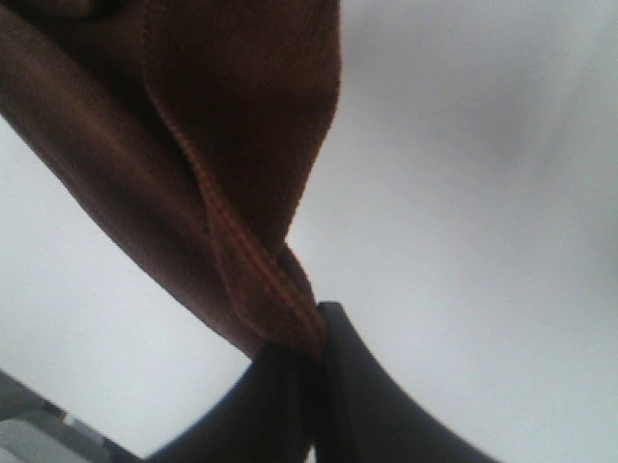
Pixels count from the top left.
**Need to know the nearer one: the spot at pixel x=97, y=294 or the spot at pixel x=517, y=33.**
the spot at pixel x=517, y=33

**Need to know the nearer one: the spot at pixel x=176, y=354 or the spot at pixel x=190, y=449.**
the spot at pixel x=190, y=449

**What is the distance between the camera and the spot at pixel x=378, y=205? Answer in millimetres.**
about 333 mm

**Distance of the spot at pixel x=190, y=449 relative to the spot at pixel x=176, y=354? Answer in millimetres.**
about 316 mm

